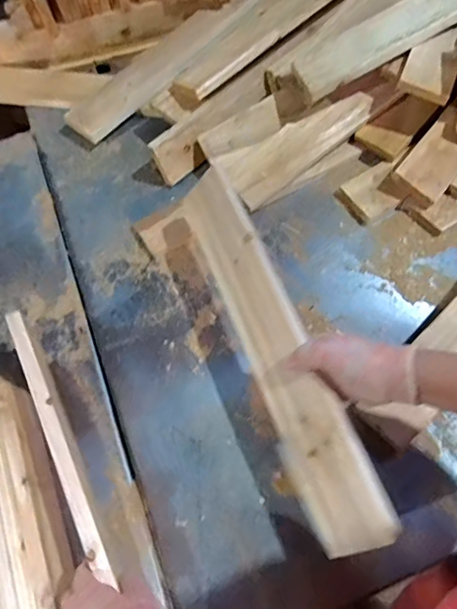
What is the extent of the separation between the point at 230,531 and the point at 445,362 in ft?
1.095

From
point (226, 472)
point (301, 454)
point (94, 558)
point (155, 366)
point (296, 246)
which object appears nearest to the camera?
point (94, 558)

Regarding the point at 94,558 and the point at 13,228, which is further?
the point at 13,228

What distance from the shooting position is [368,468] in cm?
48.5

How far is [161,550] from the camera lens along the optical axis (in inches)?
22.70

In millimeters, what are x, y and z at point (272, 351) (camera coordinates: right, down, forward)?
(54, 58, 569)

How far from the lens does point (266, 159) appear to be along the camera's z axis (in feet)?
2.576

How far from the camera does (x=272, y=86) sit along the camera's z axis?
0.865m

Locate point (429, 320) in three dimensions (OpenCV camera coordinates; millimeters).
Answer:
(305, 24, 698)

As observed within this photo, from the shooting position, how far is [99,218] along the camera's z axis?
2.678 ft

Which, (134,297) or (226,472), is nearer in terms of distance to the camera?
(226,472)

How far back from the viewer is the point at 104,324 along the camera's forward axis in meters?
0.719

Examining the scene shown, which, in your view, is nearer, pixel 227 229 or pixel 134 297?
pixel 227 229

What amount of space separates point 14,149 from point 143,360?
1.741ft

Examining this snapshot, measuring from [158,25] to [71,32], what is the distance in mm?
187

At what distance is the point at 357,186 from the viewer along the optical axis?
789 mm

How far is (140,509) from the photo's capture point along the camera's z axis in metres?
0.602

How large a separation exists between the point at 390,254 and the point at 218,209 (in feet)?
0.996

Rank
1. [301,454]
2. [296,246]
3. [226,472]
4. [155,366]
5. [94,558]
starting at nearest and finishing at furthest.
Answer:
[94,558], [301,454], [226,472], [155,366], [296,246]

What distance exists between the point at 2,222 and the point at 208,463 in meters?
0.559

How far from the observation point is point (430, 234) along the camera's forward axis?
75.6 centimetres

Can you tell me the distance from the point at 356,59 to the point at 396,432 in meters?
0.602

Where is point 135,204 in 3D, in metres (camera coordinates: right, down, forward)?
(-0.167, -0.179, 0.827)
